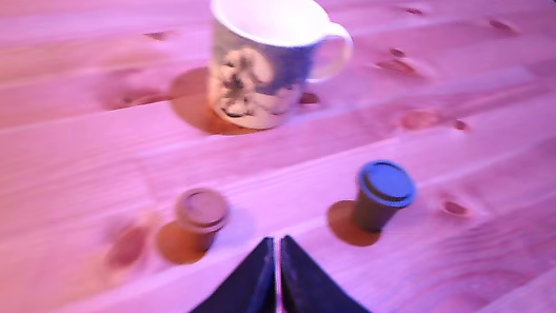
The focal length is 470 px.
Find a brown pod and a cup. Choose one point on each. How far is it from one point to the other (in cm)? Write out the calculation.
Brown pod: at (201, 206), depth ~ 26.6 cm
Cup: at (271, 28), depth ~ 38.3 cm
Offset in the image plane ~ 13.5 cm
Depth offset = 38.3 - 26.6 = 11.7 cm
Straight-line distance = sqrt(offset in the image plane**2 + depth offset**2) = sqrt(13.5**2 + 11.7**2) = 17.9 cm
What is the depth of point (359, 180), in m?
0.29
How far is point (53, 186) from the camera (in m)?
0.30
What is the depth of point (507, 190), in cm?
36.7
